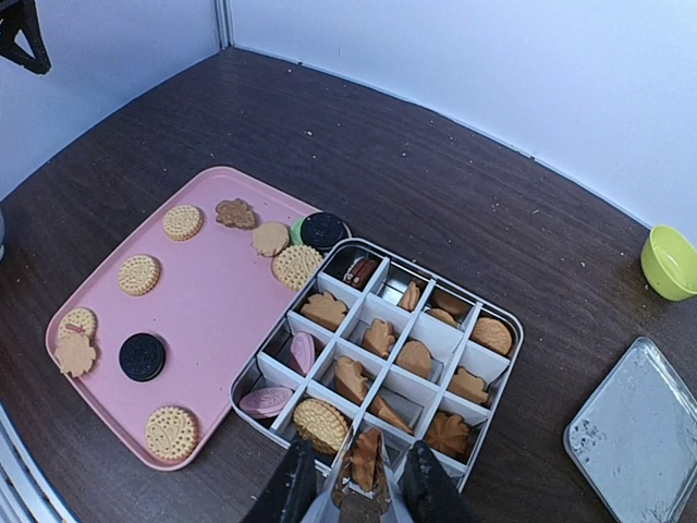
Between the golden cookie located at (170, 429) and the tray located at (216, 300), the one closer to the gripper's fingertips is the golden cookie.
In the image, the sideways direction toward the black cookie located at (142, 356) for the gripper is left.
